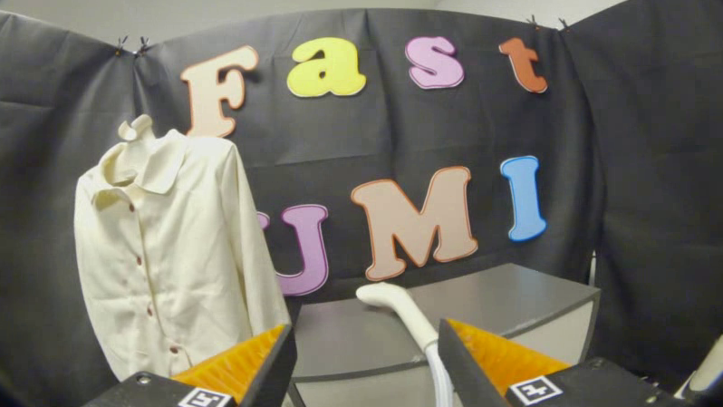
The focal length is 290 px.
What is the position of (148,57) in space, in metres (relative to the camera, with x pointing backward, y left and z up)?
(-0.745, 0.830, 0.632)

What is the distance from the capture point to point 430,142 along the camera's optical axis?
78.9 cm

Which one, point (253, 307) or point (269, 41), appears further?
point (269, 41)

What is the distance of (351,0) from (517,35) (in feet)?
3.609

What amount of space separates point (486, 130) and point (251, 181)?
2.319 feet

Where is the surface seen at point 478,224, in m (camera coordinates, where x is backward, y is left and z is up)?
(-0.793, -0.336, -0.070)

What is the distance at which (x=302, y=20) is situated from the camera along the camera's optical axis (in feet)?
2.580

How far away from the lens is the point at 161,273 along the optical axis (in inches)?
14.60

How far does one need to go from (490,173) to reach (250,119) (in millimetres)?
722

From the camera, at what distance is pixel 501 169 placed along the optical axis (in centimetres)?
79.5

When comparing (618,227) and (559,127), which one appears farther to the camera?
(559,127)

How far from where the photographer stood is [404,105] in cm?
78.9

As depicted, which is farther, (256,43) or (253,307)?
(256,43)

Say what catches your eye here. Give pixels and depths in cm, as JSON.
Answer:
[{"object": "cream button-up shirt", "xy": [172, 260], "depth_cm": 37.5}, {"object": "grey cabinet", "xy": [497, 297], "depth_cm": 46.9}]

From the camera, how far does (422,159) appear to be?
78.6 cm

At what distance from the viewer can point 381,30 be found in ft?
2.582

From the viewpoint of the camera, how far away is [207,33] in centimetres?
76.5

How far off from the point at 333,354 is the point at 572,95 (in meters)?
1.048
